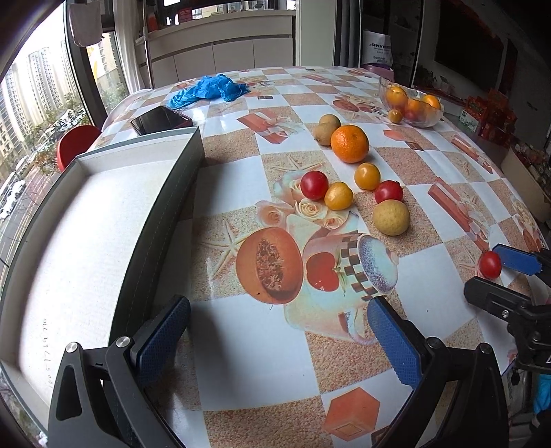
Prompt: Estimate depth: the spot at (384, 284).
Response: Approx. 12.0 cm.

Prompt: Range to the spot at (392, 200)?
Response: Approx. 13.2 cm.

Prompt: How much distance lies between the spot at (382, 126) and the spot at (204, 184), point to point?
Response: Approx. 25.1 cm.

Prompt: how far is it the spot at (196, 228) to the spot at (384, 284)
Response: Approx. 13.5 cm.

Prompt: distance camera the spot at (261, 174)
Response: Approx. 18.0 cm.

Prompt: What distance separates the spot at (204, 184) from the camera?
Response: Approx. 17.6 cm.

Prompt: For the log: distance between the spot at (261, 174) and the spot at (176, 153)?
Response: Approx. 10.1 cm.

